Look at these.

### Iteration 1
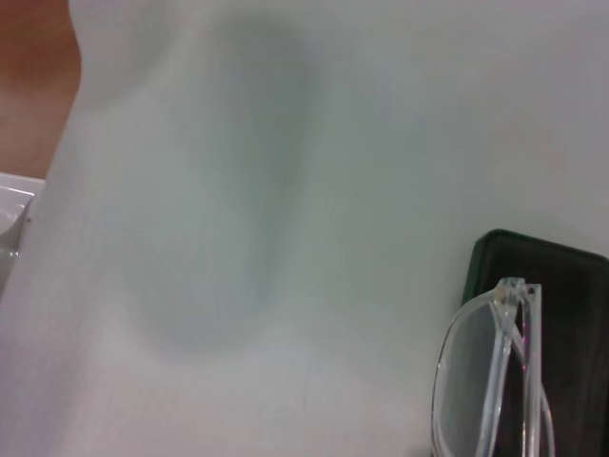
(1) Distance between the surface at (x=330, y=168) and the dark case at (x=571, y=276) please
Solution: 12.7 cm
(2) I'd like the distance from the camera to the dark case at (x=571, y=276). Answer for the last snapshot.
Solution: 27.4 cm
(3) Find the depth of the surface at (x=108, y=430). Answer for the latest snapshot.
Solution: 25.9 cm

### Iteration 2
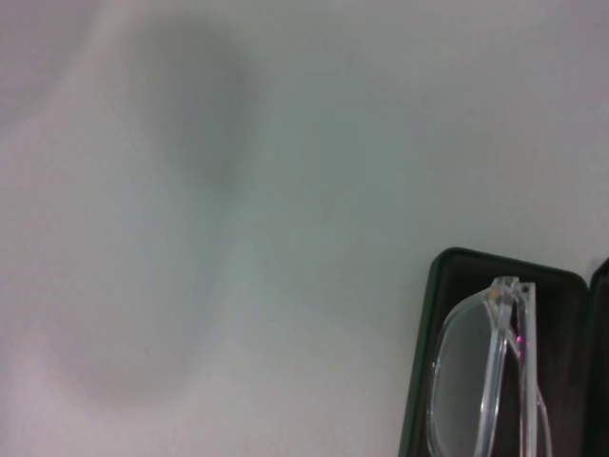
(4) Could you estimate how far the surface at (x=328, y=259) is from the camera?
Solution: 26.2 cm
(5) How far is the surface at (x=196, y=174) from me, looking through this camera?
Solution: 27.2 cm
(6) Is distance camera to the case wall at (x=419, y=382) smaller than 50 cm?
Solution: Yes

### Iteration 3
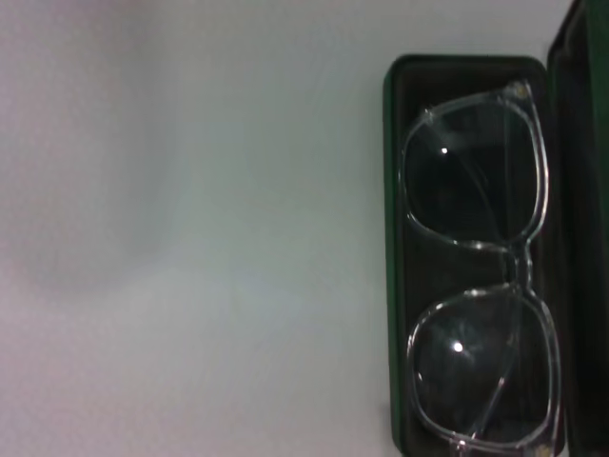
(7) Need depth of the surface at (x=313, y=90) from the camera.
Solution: 24.8 cm
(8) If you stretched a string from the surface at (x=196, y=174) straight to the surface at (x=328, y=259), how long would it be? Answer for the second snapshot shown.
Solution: 7.4 cm

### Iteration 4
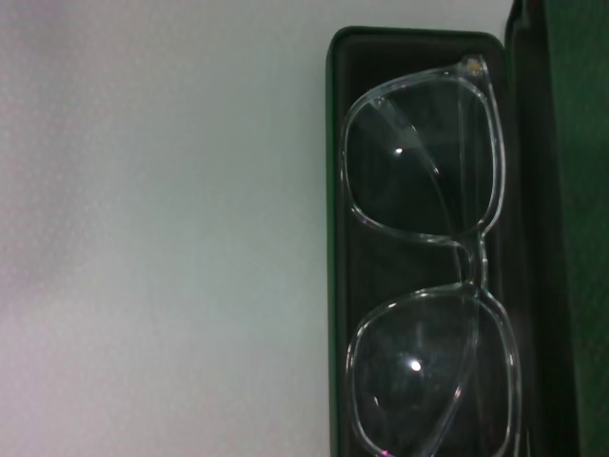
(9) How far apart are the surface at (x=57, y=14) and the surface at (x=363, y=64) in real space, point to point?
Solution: 11.7 cm
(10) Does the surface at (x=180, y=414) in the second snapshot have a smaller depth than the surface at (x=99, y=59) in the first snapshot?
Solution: Yes
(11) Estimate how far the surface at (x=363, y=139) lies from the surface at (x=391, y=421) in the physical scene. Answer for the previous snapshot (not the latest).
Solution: 11.7 cm
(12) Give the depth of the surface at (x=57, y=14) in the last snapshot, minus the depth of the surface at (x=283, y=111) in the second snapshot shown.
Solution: -6.4 cm
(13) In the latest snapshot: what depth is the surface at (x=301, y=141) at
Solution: 22.0 cm
